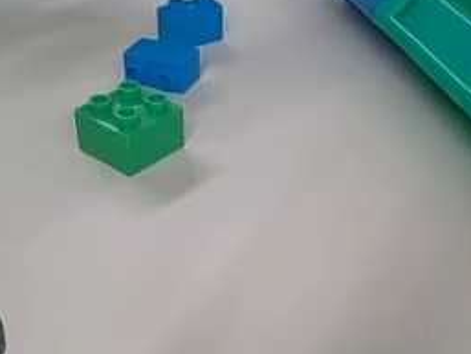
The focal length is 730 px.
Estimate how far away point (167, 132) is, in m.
0.290
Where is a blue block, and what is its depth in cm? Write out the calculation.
Pixel: (162, 65)
Edge pixels: (123, 58), (199, 71)
Span in the image = sqrt((199 - 123)^2 + (71 - 58)^2) = 77 px
Real span ≈ 3.5 cm
Depth = focal length * real span / span in the image = 730 * 3.5 / 77 = 33.2 cm
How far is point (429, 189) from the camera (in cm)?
27.8
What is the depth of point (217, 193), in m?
0.281
